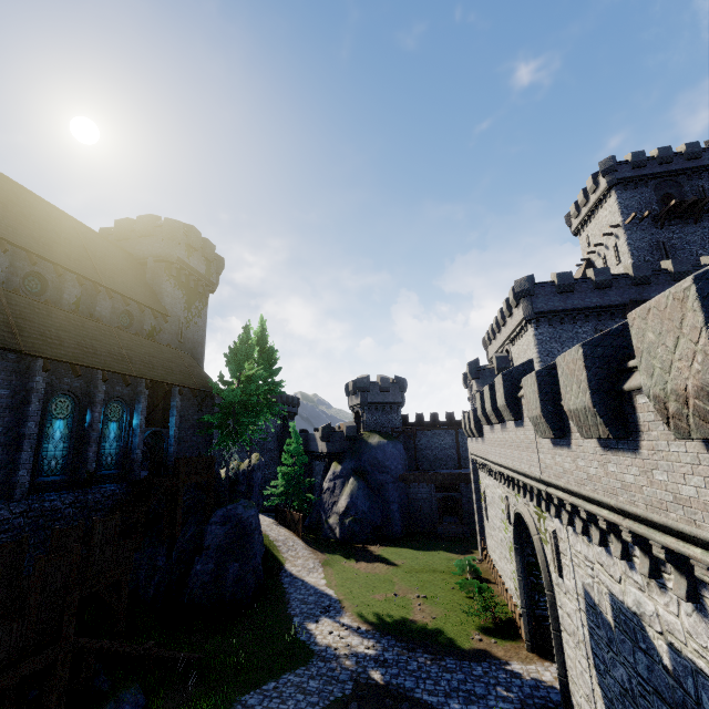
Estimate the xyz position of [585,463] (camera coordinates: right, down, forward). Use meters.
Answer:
(5.32, 2.51, 8.16)

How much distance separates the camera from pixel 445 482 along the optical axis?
3769 centimetres

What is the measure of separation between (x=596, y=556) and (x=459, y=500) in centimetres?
2965

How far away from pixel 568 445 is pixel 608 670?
5.73 meters

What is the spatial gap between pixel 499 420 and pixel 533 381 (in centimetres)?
681

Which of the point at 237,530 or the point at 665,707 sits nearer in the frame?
the point at 665,707

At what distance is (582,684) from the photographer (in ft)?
35.1

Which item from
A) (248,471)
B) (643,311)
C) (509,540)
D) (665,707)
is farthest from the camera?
(248,471)

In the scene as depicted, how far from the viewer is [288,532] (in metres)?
34.0

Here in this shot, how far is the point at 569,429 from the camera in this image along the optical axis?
8891mm

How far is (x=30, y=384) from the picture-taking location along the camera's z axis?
50.3 ft

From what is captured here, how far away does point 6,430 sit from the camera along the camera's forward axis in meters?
14.5

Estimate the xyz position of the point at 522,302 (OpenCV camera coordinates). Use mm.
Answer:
(15372, -4718, 32469)

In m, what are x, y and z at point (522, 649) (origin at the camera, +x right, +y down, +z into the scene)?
(7.88, 13.86, 16.64)

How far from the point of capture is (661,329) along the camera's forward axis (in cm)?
447

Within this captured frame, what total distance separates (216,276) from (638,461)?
117 ft

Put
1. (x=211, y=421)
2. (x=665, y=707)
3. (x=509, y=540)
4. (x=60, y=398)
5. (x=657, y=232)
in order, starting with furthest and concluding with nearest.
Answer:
1. (x=657, y=232)
2. (x=211, y=421)
3. (x=509, y=540)
4. (x=60, y=398)
5. (x=665, y=707)

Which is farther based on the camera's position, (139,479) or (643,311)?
(139,479)

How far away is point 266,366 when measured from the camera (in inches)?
1221

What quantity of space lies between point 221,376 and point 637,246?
43.0 meters

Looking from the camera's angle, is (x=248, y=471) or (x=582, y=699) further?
(x=248, y=471)

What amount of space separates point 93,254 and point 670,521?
30.5m

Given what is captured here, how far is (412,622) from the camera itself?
1950 cm
